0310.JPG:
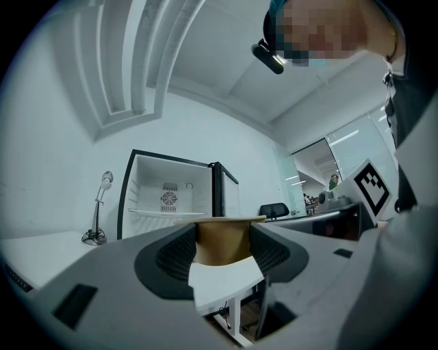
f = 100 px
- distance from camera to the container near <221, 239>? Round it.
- 0.08 m
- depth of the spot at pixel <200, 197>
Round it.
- 0.60 m
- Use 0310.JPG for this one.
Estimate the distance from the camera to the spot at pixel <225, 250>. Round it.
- 0.08 m
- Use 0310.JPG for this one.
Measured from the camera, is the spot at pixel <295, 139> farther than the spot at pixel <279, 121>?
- no
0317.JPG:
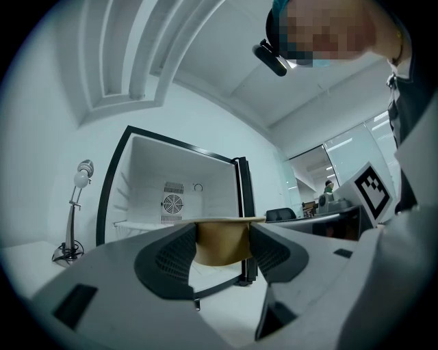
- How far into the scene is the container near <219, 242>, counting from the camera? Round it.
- 0.08 m
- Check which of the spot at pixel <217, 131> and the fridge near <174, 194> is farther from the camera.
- the spot at pixel <217, 131>
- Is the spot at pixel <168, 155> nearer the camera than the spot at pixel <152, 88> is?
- yes
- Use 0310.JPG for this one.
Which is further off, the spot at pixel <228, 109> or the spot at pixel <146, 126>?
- the spot at pixel <228, 109>
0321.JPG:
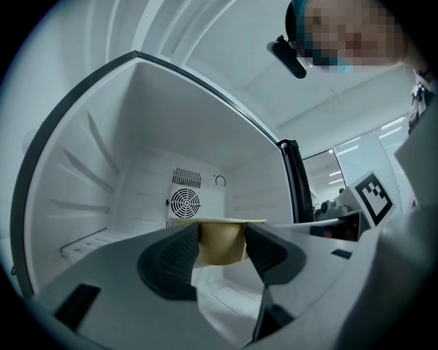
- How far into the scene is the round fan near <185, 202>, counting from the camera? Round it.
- 0.27 m
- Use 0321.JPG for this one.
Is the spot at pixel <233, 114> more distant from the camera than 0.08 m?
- yes
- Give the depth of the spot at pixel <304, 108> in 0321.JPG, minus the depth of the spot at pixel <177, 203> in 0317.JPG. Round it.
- 1.46 m
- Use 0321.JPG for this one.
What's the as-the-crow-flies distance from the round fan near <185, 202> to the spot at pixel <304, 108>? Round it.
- 3.22 m
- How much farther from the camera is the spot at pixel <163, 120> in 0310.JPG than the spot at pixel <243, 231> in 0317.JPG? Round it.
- 0.81 m
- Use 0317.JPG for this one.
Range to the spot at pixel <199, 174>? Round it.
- 0.48 m
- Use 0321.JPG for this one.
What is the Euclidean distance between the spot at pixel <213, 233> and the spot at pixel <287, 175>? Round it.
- 0.25 m
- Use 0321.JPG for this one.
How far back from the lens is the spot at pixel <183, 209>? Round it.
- 0.26 m
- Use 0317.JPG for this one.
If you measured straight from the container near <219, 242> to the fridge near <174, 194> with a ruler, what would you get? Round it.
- 0.41 m
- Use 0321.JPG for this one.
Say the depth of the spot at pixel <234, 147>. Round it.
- 0.27 m
